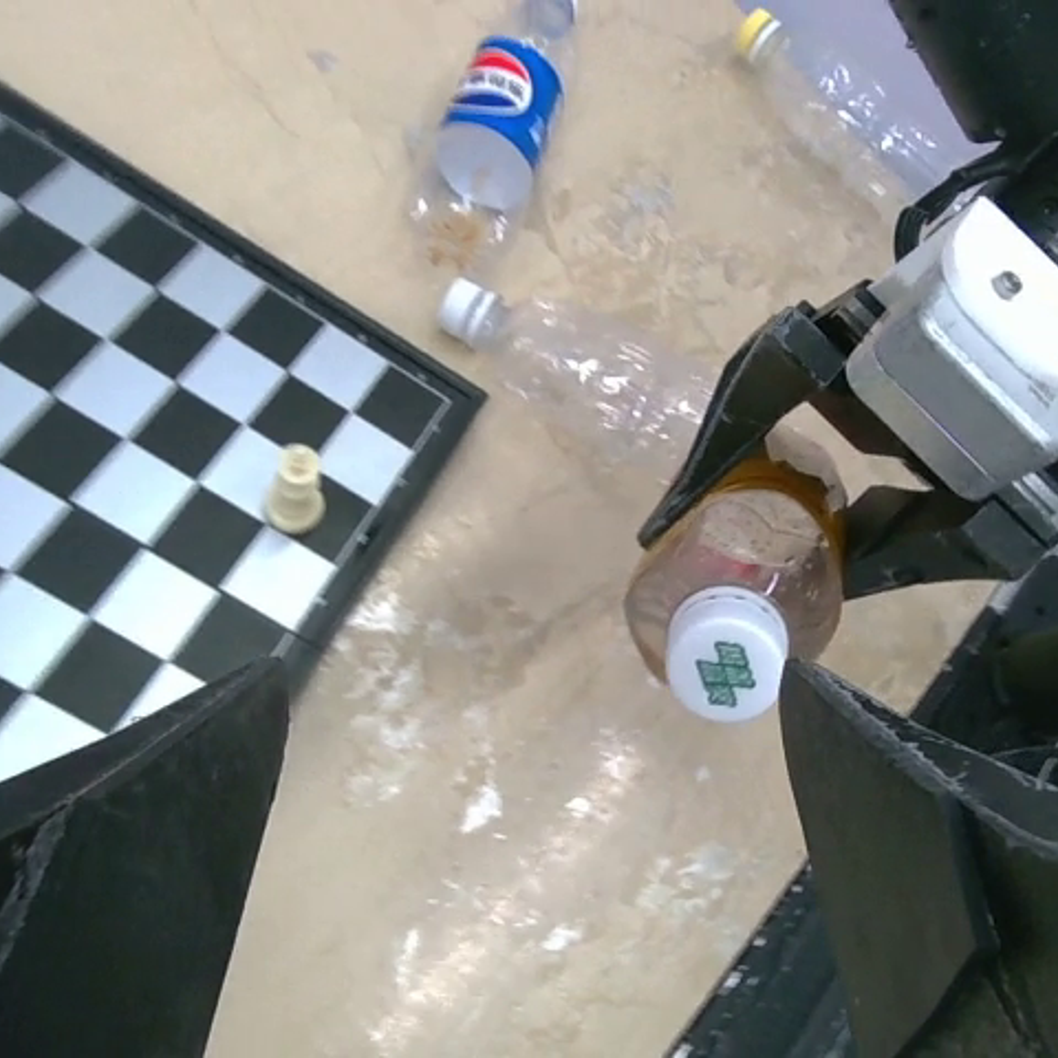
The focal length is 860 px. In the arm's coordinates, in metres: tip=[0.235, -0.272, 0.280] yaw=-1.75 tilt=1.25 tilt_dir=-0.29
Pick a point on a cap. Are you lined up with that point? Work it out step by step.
Cap: at (728, 640)
Going straight down, the gripper lands at: (362, 808)
Error right in the image ≈ 0.062 m
Error up in the image ≈ 0.022 m
Image right, in the arm's axes = (cos(yaw), sin(yaw)) = (cos(-1.75), sin(-1.75)) = (-0.178, -0.984)
Image up, in the arm's axes = (-sin(yaw), cos(yaw)) = (0.984, -0.178)
Move = error right × image right + error up × image up = 0.062 × (-0.178, -0.984) + 0.022 × (0.984, -0.178) = (0.011, -0.065) m
Goal = tip + move = (0.235, -0.272) + (0.011, -0.065) = (0.246, -0.337) m
Length of the move = √(0.011² + (-0.065)²) = 0.066 m
Lined up (within 0.02 m)? 0.066 ≥ 0.02, so no
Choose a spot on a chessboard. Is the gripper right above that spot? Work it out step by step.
Chessboard: at (91, 369)
Going straight down, the gripper lands at: (362, 808)
Error right in the image ≈ -0.139 m
Error up in the image ≈ 0.181 m
Image right, in the arm's axes = (cos(yaw), sin(yaw)) = (cos(-1.75), sin(-1.75)) = (-0.178, -0.984)
Image up, in the arm's axes = (-sin(yaw), cos(yaw)) = (0.984, -0.178)
Move = error right × image right + error up × image up = -0.139 × (-0.178, -0.984) + 0.181 × (0.984, -0.178) = (0.203, 0.105) m
Goal = tip + move = (0.235, -0.272) + (0.203, 0.105) = (0.438, -0.167) m
Length of the move = √(0.203² + 0.105²) = 0.229 m
Lined up (within 0.02 m)? 0.229 ≥ 0.02, so no
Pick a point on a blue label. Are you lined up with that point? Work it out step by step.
Blue label: at (508, 89)
Going straight down, the gripper lands at: (362, 808)
Error right in the image ≈ 0.039 m
Error up in the image ≈ 0.381 m
Image right, in the arm's axes = (cos(yaw), sin(yaw)) = (cos(-1.75), sin(-1.75)) = (-0.178, -0.984)
Image up, in the arm's axes = (-sin(yaw), cos(yaw)) = (0.984, -0.178)
Move = error right × image right + error up × image up = 0.039 × (-0.178, -0.984) + 0.381 × (0.984, -0.178) = (0.368, -0.106) m
Goal = tip + move = (0.235, -0.272) + (0.368, -0.106) = (0.603, -0.378) m
Length of the move = √(0.368² + (-0.106)²) = 0.383 m
Lined up (within 0.02 m)? 0.383 ≥ 0.02, so no
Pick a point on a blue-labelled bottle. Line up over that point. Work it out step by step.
Blue-labelled bottle: at (483, 155)
Going straight down, the gripper lands at: (362, 808)
Error right in the image ≈ 0.029 m
Error up in the image ≈ 0.339 m
Image right, in the arm's axes = (cos(yaw), sin(yaw)) = (cos(-1.75), sin(-1.75)) = (-0.178, -0.984)
Image up, in the arm's axes = (-sin(yaw), cos(yaw)) = (0.984, -0.178)
Move = error right × image right + error up × image up = 0.029 × (-0.178, -0.984) + 0.339 × (0.984, -0.178) = (0.328, -0.089) m
Goal = tip + move = (0.235, -0.272) + (0.328, -0.089) = (0.563, -0.361) m
Length of the move = √(0.328² + (-0.089)²) = 0.340 m
Already lined up (within 0.02 m)? 0.340 ≥ 0.02, so no
